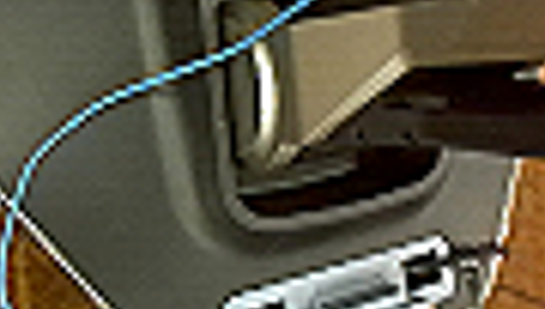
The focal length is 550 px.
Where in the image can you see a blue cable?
(136, 93)

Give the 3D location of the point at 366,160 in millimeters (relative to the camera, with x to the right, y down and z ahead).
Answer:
(84, 5, 529)

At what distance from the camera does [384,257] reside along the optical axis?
1.637 feet

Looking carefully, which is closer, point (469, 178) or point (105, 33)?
point (105, 33)

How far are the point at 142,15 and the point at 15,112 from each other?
11.4 cm

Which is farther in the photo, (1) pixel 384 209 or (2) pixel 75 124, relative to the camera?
(1) pixel 384 209

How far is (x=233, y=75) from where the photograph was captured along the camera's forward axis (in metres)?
0.37

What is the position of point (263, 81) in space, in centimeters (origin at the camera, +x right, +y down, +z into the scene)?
(-0.6, -4.7, 35.2)

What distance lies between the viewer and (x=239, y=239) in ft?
1.40

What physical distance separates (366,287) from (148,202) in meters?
0.21

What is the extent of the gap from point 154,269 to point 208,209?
5.9cm

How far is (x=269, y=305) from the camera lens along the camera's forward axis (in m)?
0.44

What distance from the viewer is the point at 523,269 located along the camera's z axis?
1139 millimetres

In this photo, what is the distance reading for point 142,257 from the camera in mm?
392

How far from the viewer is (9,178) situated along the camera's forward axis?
35.0cm

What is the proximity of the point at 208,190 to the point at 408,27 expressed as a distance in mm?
193

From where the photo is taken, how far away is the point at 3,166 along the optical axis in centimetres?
35.0
